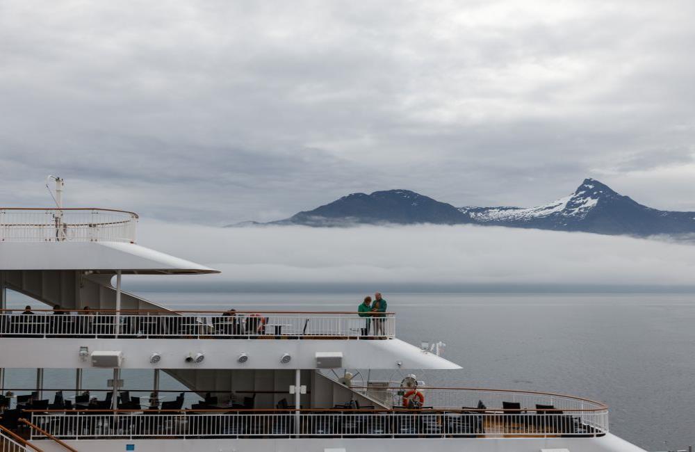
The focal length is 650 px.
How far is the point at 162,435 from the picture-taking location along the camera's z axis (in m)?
17.9

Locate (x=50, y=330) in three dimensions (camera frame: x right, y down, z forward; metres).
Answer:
(-8.60, 3.03, 18.80)

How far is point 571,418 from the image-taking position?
1884 cm

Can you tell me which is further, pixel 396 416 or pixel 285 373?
pixel 285 373

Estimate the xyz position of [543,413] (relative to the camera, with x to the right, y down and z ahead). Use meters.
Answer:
(5.74, 5.47, 18.97)

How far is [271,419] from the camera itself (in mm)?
19047

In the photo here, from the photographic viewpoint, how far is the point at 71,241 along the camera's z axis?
19203 millimetres

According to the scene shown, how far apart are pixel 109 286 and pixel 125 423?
509 centimetres

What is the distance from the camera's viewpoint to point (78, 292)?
69.6 feet

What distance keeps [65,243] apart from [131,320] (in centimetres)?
299

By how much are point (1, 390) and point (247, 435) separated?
28.2 ft

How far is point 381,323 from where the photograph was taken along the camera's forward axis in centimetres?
1939

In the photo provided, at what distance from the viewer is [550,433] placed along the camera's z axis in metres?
18.6

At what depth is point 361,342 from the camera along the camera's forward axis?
19172mm

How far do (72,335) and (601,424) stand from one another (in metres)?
15.6

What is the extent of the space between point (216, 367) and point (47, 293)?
6789 mm

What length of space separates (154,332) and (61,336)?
105 inches

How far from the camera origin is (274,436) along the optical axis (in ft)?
59.6

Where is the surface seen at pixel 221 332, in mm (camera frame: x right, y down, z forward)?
(-3707, 3115, 19078)

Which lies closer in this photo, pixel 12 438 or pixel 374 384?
pixel 12 438
